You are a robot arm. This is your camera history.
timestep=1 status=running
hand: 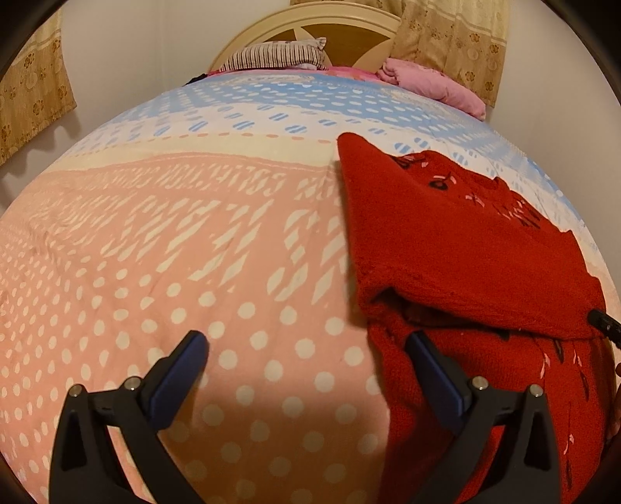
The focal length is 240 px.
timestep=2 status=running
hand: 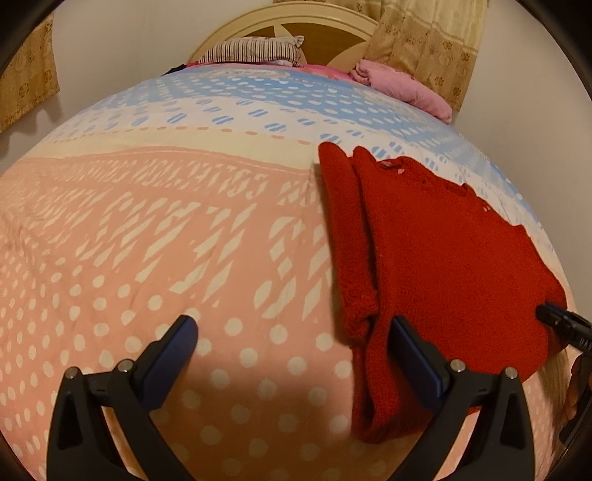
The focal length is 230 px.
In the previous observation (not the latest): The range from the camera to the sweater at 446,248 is 0.111 m.
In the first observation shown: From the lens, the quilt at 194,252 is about 0.142 m away.
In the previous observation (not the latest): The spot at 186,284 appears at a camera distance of 0.126 m.
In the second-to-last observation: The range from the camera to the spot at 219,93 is 0.493 m.
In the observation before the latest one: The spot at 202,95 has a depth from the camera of 0.492 m.
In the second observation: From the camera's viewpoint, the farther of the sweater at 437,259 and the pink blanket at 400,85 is the pink blanket.
